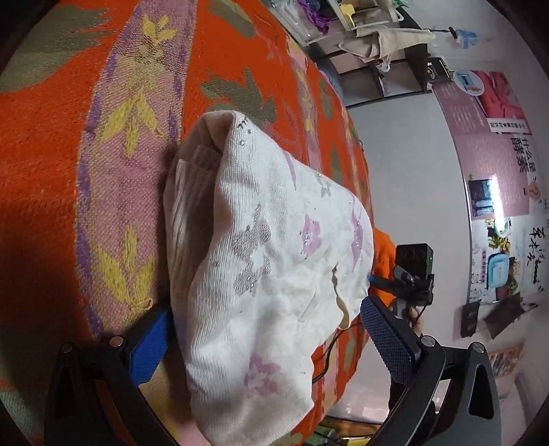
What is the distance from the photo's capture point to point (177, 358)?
9.9cm

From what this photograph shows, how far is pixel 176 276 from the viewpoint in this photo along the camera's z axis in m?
0.095

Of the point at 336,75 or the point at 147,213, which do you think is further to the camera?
the point at 336,75

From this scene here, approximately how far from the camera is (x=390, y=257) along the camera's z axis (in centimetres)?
39.0

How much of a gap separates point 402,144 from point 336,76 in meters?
0.598

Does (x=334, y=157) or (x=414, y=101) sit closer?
(x=334, y=157)

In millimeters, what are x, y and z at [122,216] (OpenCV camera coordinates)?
(-76, -8, 87)

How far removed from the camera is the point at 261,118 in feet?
0.628

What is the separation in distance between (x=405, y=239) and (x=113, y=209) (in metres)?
1.343

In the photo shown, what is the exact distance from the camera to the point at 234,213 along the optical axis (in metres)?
0.082

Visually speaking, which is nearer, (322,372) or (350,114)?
(322,372)

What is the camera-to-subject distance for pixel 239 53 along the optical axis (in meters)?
0.167

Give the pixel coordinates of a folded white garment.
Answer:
[267, 260]

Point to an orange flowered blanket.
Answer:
(51, 171)

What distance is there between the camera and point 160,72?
0.319ft

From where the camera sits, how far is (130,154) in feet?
0.294

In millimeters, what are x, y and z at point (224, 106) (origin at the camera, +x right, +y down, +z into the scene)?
(-40, -104, 149)

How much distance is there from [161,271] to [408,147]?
1.425 m

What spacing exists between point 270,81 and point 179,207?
0.217 m
